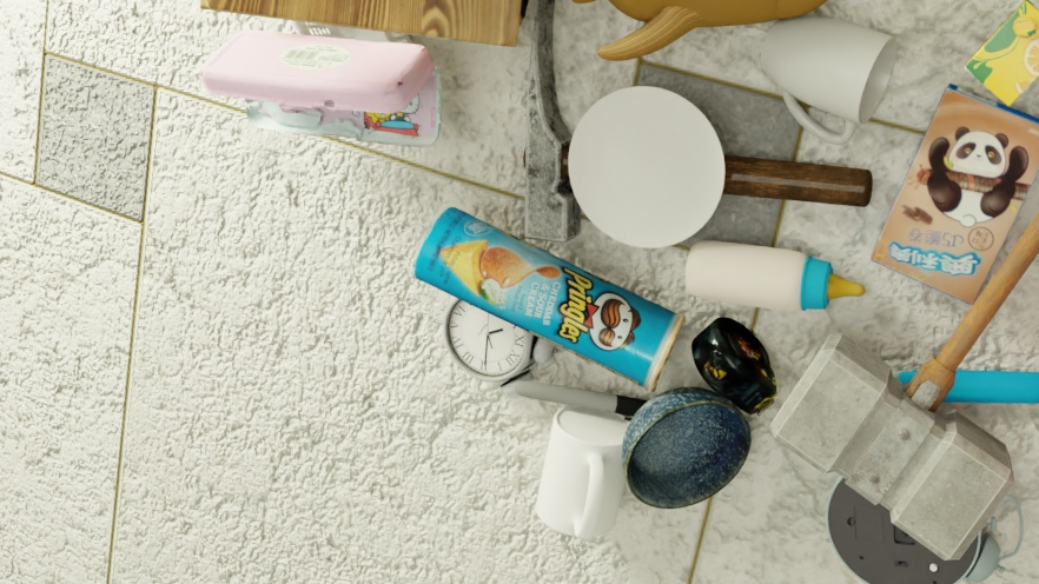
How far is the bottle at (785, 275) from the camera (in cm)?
88.9
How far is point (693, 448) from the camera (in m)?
0.899
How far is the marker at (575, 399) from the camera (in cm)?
96.7
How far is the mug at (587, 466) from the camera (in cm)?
94.6
